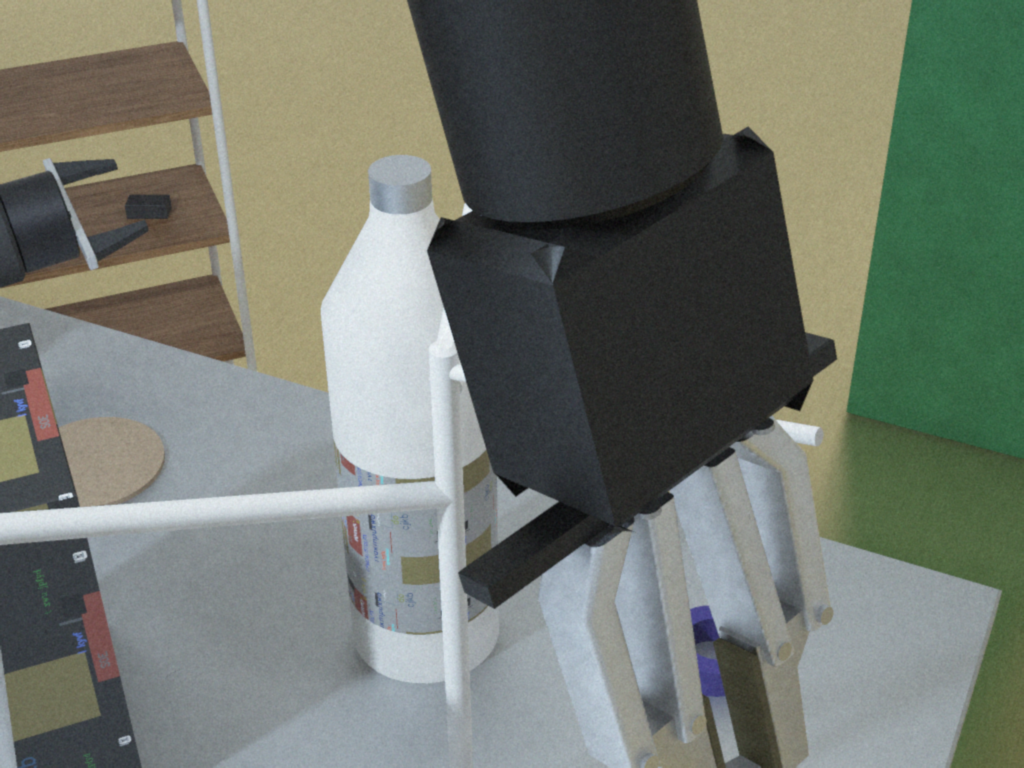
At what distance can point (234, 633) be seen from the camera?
0.906 m

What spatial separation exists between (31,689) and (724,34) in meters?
3.392

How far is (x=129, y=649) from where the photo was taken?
0.896m

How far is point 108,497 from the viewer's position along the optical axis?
1.000 m

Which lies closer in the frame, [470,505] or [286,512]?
[286,512]

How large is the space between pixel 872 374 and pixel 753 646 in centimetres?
225.9

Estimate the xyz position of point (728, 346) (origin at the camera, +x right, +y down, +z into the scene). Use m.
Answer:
(0.042, -0.007, 0.295)

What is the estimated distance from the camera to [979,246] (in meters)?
2.321

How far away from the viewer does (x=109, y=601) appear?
3.045 ft

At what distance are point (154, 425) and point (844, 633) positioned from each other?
49.5 cm

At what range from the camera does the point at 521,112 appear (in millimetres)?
258

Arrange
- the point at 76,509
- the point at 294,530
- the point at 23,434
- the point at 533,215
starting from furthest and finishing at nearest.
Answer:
the point at 294,530 → the point at 23,434 → the point at 76,509 → the point at 533,215

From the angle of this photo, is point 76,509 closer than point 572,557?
No

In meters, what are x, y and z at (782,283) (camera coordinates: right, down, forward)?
(0.054, -0.020, 0.301)

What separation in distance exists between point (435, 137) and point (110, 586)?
101.57 inches

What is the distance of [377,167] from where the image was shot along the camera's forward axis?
72.4 centimetres

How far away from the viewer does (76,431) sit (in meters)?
1.056
